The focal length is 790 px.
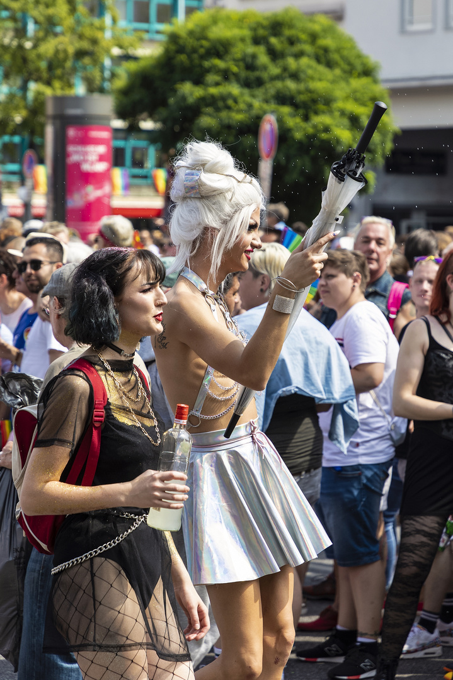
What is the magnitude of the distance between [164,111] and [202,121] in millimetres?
2324

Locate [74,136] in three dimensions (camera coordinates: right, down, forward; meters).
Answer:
(-2.66, -3.57, 13.91)

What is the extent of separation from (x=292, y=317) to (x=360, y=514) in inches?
82.0

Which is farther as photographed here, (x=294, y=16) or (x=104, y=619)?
(x=294, y=16)

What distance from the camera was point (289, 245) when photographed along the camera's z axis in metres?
5.09

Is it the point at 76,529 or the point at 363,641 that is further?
the point at 363,641

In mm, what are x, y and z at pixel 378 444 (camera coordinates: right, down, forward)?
(815, 560, 4266)

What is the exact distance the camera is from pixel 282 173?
21.5 meters

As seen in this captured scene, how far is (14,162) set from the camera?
38.3 meters

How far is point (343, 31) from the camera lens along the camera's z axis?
80.0 feet

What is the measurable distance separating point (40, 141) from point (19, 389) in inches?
1133

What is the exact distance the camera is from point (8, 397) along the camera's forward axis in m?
3.12

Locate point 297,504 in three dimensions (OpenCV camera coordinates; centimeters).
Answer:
(24, 55, 266)

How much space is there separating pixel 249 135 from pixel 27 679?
1900 centimetres

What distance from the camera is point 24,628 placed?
2.80m

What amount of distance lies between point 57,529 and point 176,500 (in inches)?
18.3

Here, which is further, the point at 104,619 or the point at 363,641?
the point at 363,641

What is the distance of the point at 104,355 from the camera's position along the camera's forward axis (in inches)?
90.1

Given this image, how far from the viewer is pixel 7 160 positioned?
3847 centimetres

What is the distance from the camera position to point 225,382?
2609 mm

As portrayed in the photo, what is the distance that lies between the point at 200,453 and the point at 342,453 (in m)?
1.76

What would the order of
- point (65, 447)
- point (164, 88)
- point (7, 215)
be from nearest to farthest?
point (65, 447), point (164, 88), point (7, 215)

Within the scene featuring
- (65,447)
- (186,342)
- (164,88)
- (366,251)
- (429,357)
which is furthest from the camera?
(164,88)
